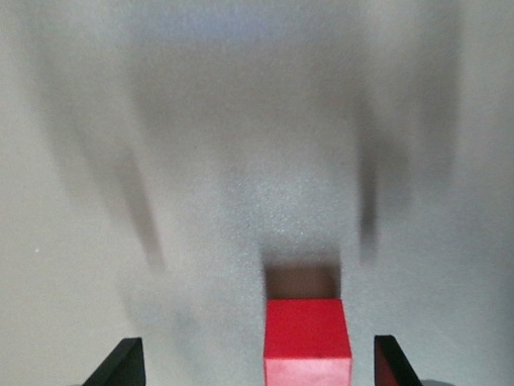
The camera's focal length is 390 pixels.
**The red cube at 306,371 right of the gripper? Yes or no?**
Yes

